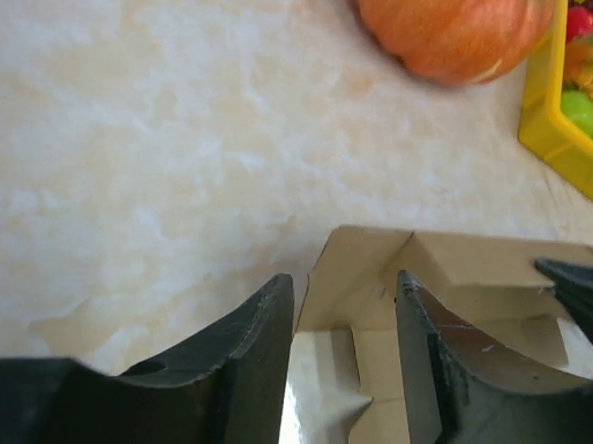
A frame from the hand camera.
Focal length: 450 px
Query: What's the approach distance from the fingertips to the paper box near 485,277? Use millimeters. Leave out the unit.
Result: 73
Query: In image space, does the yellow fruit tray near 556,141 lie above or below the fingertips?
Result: above
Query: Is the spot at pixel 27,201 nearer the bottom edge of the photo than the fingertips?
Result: no
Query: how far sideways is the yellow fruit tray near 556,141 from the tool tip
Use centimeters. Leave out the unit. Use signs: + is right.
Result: 23.9
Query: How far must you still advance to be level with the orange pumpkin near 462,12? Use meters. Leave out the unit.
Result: 0.305
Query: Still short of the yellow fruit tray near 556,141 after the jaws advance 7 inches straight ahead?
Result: yes
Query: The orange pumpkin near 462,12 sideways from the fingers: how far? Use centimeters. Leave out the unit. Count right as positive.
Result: 10.0
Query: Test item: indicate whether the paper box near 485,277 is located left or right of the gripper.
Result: right
